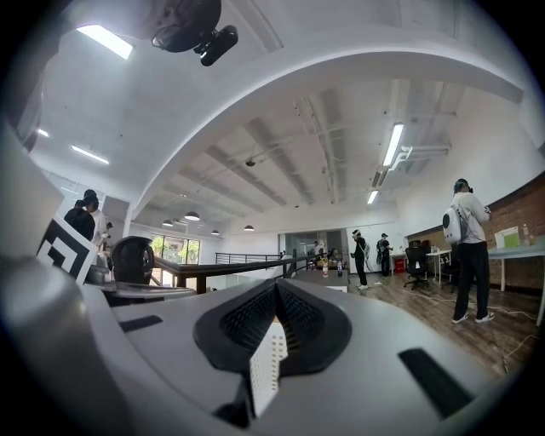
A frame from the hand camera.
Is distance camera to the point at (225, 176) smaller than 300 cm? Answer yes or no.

No.

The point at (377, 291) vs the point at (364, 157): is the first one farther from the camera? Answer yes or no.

No.

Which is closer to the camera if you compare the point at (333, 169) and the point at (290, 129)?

point at (290, 129)

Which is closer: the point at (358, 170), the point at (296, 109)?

point at (296, 109)

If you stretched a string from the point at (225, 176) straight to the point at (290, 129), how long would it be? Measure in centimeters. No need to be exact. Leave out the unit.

298

